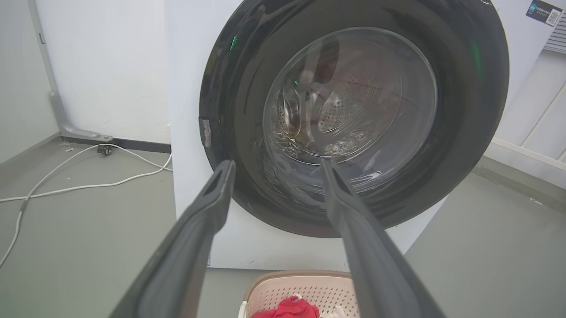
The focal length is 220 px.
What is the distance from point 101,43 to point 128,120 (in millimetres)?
338

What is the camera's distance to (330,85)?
0.39m

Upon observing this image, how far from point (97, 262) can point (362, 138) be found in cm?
78.2

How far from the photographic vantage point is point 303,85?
383 millimetres

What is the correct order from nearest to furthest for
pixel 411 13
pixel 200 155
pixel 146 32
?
1. pixel 411 13
2. pixel 200 155
3. pixel 146 32

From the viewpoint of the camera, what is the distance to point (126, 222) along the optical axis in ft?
2.36

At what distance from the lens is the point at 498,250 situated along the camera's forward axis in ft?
2.80

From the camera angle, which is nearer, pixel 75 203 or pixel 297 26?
pixel 297 26

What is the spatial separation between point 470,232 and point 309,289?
2.860 ft

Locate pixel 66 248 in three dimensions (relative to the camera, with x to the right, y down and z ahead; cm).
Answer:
(-63.1, 28.8, 60.2)

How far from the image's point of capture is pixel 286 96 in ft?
1.26

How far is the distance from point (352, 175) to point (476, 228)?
36.64 inches

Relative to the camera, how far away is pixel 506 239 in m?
0.91

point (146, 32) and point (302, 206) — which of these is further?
point (146, 32)

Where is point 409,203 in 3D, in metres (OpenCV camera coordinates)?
(0.265, 0.109, 0.442)

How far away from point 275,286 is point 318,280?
0.10 m

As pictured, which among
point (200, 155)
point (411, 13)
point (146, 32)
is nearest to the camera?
point (411, 13)

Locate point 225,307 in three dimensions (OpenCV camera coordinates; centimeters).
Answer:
(-14.2, 40.0, 54.0)

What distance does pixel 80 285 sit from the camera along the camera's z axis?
52.7 centimetres

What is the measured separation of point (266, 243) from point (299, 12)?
499 mm

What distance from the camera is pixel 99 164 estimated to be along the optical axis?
0.95 meters

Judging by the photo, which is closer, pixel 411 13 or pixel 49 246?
pixel 411 13

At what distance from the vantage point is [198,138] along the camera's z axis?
1.260 ft
